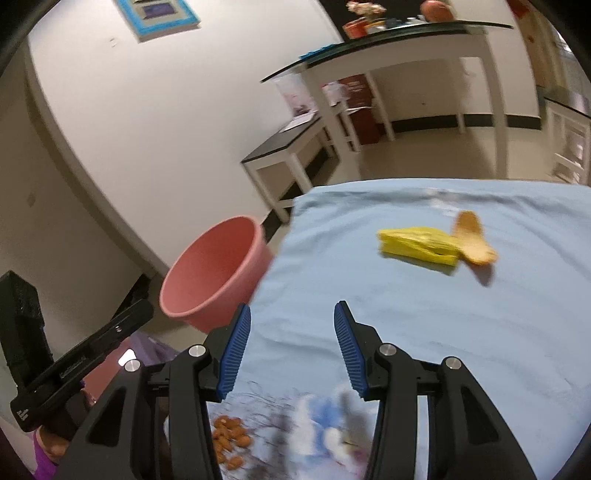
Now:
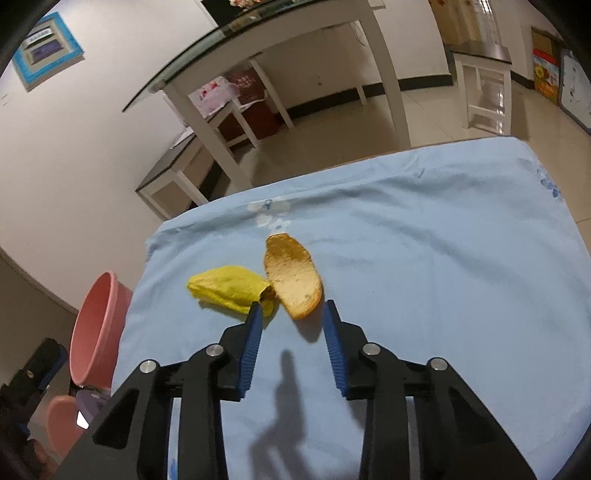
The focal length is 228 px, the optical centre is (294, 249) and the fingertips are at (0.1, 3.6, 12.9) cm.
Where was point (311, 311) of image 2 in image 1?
[490, 264]
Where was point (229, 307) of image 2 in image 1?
[423, 255]
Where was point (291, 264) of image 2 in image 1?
[470, 235]
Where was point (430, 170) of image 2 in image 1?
[546, 198]
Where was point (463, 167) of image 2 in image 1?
[561, 199]
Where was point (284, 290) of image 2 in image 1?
[467, 250]
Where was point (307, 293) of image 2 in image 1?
[489, 253]
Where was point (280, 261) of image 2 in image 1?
[464, 231]
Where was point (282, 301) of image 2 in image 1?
[465, 258]
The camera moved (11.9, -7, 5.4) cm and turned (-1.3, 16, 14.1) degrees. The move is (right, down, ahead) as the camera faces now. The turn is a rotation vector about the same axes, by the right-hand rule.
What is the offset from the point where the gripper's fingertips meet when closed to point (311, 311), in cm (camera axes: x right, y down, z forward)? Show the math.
Match in image 1: (490, 264)
Lens distortion: too large to triangulate
Estimated depth ≈ 14.4 cm
Right of the camera = (x - centre x) * depth / focal length = (311 - 294) * 14.4 / 228 = 1.1 cm
Down from the camera = (y - centre y) * depth / focal length = (311 - 249) * 14.4 / 228 = 3.9 cm
Offset = (right, down, depth) - fingertips = (1.1, 3.9, 14.4) - (0.1, 3.6, 12.9) = (1.0, 0.3, 1.5) cm
Between the fingers? maybe
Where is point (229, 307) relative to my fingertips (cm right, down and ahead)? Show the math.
Match in image 1: (423, 255)
Lens distortion: too large to triangulate
Estimated depth ≈ 17.1 cm
Right of the camera ≈ -5.1 cm
Down from the camera ≈ 4.5 cm
Offset = (right, down, depth) - fingertips = (-5.1, 4.5, 17.1) - (0.1, 3.6, 12.9) = (-5.2, 0.9, 4.2) cm
Between the fingers? no
